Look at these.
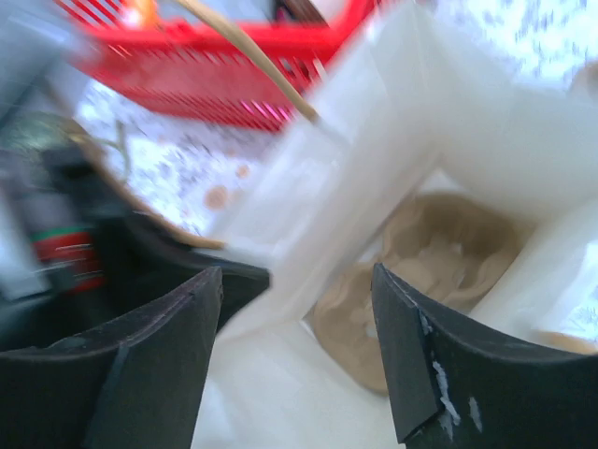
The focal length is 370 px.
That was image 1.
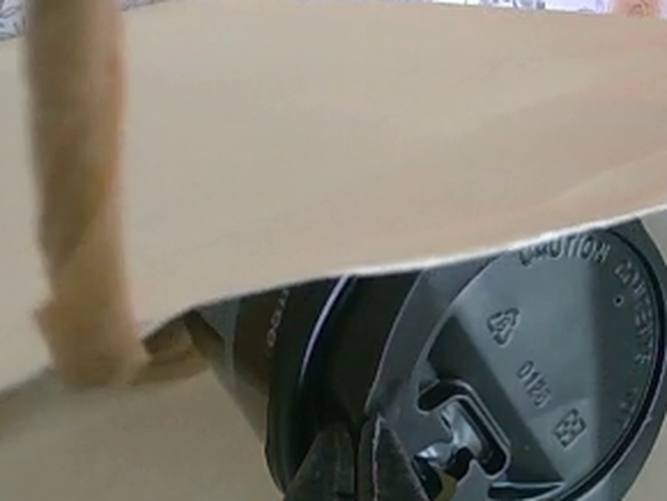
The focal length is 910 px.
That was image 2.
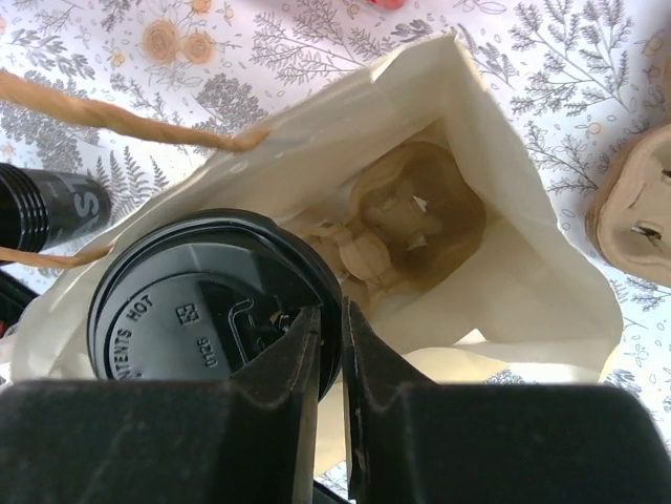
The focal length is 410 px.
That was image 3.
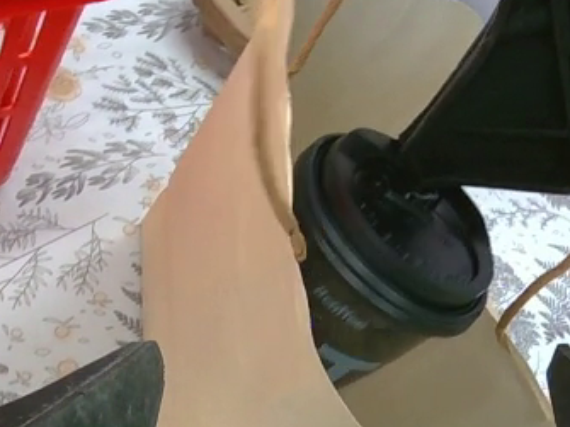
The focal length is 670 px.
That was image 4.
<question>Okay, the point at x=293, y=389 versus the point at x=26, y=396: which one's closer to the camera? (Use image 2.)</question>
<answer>The point at x=293, y=389.</answer>
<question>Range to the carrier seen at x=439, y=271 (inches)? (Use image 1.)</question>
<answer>About 13.3 inches.</answer>
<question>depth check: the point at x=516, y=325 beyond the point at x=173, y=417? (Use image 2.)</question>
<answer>No.</answer>
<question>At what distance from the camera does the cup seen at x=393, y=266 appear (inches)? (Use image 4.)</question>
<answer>About 8.8 inches.</answer>
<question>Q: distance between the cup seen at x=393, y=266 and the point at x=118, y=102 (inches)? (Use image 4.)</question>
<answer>About 14.5 inches.</answer>
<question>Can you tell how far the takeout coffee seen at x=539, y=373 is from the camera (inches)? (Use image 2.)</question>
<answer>About 6.5 inches.</answer>
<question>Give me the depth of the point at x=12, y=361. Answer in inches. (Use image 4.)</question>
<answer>About 16.8 inches.</answer>
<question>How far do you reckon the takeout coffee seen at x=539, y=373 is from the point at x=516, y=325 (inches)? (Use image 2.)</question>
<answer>About 0.5 inches.</answer>
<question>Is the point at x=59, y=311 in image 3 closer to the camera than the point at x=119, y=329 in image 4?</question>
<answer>Yes.</answer>
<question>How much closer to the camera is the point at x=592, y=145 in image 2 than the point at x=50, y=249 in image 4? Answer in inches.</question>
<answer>14.1 inches.</answer>
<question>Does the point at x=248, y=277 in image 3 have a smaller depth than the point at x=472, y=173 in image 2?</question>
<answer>No.</answer>
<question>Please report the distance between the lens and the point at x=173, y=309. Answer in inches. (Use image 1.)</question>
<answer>About 3.9 inches.</answer>
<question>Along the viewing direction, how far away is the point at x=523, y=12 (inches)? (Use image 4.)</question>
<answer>About 8.2 inches.</answer>
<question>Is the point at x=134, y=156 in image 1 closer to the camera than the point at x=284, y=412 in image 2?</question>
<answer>No.</answer>
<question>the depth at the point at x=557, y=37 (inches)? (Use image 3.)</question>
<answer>About 12.7 inches.</answer>
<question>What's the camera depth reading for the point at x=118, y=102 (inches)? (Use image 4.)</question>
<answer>About 21.2 inches.</answer>
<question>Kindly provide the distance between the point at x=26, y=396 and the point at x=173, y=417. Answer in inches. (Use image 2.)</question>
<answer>About 1.9 inches.</answer>
